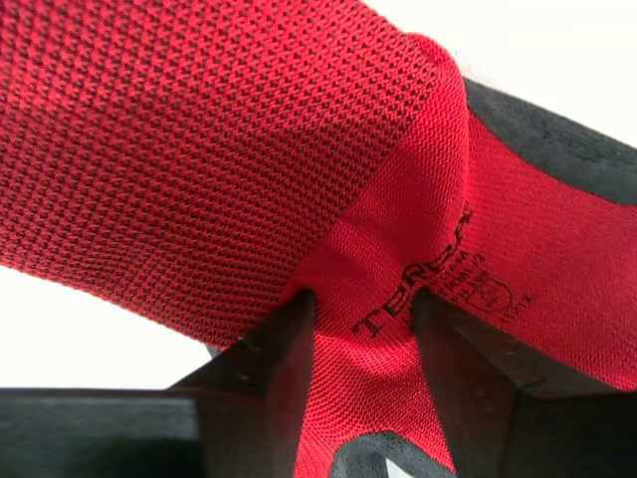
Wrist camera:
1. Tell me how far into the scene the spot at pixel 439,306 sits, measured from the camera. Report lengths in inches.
It's roughly 3.6 inches from the lens.
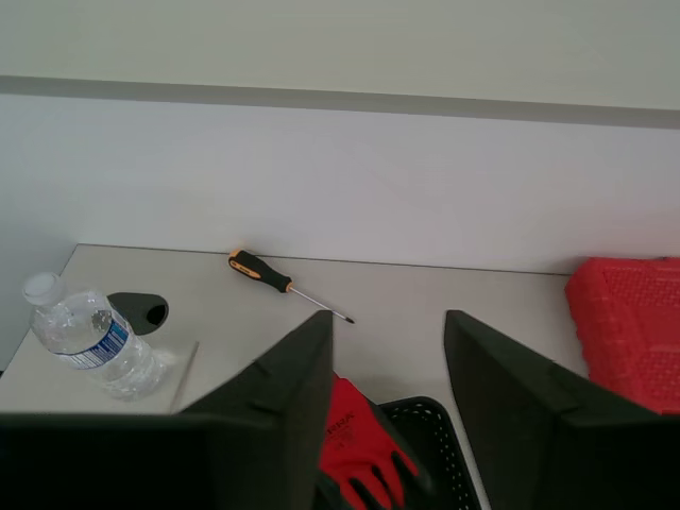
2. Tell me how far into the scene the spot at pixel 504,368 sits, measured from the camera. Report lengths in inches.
It's roughly 2.8 inches from the lens.
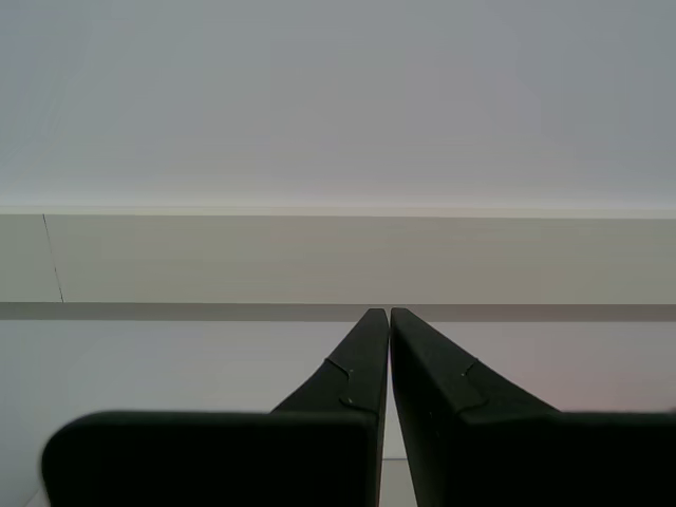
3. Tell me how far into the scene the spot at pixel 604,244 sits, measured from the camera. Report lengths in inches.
It's roughly 17.8 inches from the lens.
